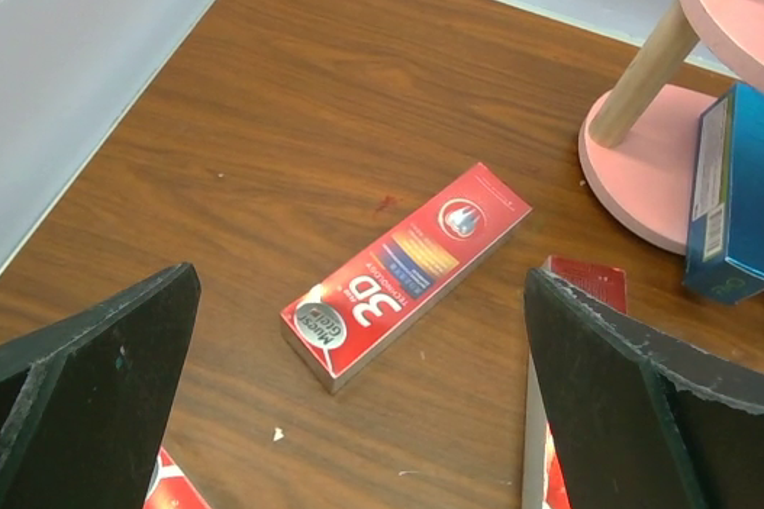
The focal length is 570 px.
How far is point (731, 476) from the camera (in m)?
0.062
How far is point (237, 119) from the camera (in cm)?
48.6
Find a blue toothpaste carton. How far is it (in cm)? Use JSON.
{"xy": [734, 229], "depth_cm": 39.5}
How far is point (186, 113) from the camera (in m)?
0.481
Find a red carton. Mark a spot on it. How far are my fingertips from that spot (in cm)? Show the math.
Where the fingertips would meet: at (359, 283), depth ~ 14.8 cm
Red carton: at (350, 315), depth ~ 36.5 cm
Ahead = object depth - fingertip depth = 36.5 - 14.8 = 21.7 cm
Right of the fingertips ~ -1.8 cm
Down from the fingertips ~ 5.6 cm
Distance = sqrt(ahead**2 + right**2 + down**2) = sqrt(21.7**2 + (-1.8)**2 + 5.6**2) = 22.5 cm
